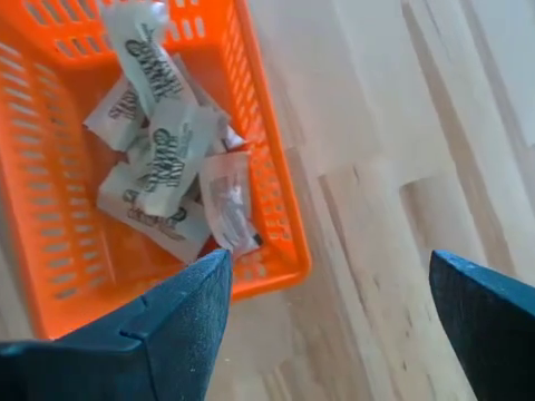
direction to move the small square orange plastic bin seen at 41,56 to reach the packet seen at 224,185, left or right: right
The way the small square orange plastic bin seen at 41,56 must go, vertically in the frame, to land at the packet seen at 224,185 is down.
